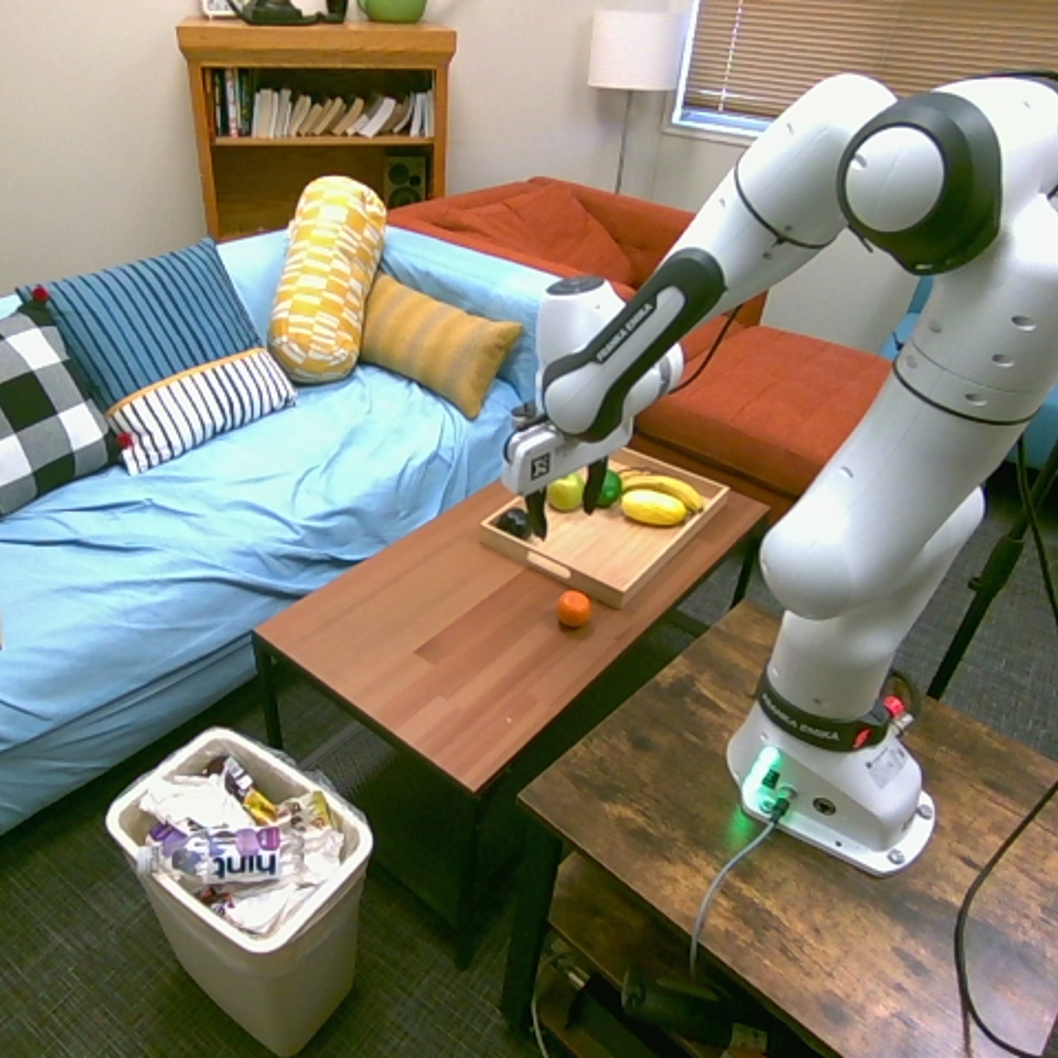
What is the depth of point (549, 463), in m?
1.108
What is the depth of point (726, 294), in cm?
79.8
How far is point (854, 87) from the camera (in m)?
0.682
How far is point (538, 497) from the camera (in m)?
1.138
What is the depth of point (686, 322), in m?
0.817
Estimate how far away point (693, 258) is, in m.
0.790
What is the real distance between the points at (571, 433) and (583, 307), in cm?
15.1
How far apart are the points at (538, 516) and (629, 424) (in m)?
0.171
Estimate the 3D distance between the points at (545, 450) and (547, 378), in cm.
16.8
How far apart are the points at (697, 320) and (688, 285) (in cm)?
3.7
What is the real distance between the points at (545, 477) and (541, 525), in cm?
8.4
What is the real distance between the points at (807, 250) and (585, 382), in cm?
23.7
